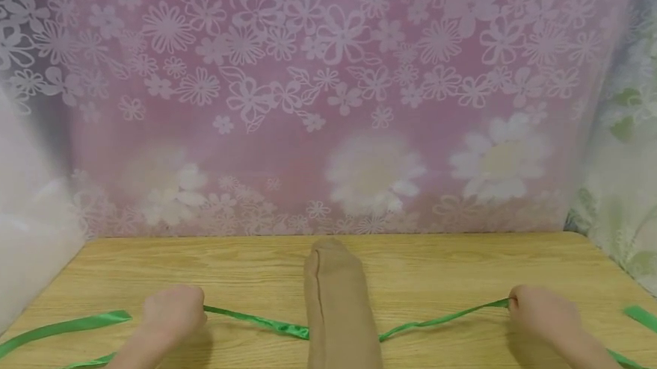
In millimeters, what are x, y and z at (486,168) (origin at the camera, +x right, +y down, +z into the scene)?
(278, -31, 634)

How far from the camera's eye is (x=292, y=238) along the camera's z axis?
70.2cm

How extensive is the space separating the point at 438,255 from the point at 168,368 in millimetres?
479

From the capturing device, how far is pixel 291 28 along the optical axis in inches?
20.93

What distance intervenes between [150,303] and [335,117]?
393 millimetres

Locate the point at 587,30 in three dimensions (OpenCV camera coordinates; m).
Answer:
(0.370, -0.243, 0.528)

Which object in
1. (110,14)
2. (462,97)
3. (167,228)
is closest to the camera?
(110,14)

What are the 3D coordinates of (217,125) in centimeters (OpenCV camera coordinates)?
(-18.2, -10.8, 59.7)

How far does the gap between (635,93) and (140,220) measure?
0.93 metres

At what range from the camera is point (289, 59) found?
21.64 inches

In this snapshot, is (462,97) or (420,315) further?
(462,97)

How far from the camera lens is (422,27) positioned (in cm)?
53.2

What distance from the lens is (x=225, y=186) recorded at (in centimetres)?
65.1

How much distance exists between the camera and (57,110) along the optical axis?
56.9 cm

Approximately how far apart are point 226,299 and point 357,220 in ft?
0.94

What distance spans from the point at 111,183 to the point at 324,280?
0.43 meters

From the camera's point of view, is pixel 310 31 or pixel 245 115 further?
pixel 245 115

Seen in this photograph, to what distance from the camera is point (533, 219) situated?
0.70 meters

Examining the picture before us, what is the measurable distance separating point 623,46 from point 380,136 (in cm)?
42.6

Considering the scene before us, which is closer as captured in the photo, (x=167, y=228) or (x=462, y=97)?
(x=462, y=97)

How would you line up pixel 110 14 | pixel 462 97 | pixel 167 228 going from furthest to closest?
pixel 167 228 > pixel 462 97 > pixel 110 14

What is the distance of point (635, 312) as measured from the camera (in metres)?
0.54

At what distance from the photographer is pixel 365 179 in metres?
0.66
